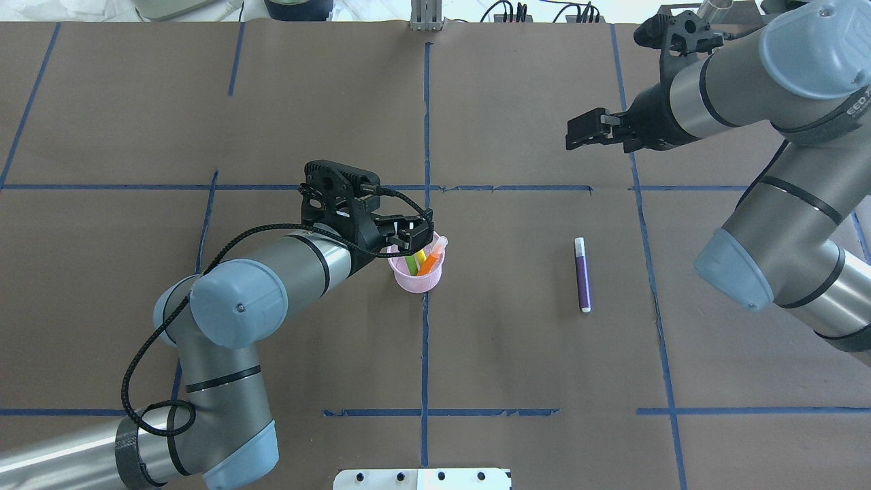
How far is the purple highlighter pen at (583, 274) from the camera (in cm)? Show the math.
Edge pixels: (580, 236), (586, 312)
True span ≈ 13.6 cm
Span in pixels = √((586 − 580)² + (312 − 236)²) = 76 px
Focal length ≈ 480 px
Distance = focal length × true span / span in pixels = 480 × 13.6 / 76 = 85.9 cm
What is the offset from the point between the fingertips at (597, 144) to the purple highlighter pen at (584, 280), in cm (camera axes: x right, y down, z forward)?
3.2, 20.2, 16.5
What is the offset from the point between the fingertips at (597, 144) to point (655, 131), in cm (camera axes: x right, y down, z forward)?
1.1, 1.7, -15.0
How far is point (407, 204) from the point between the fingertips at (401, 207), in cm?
20.0
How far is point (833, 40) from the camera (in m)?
0.342
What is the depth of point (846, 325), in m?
0.427
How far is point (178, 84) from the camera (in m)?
0.976
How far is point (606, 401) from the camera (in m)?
0.766
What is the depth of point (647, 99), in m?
0.513
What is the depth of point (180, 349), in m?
0.486
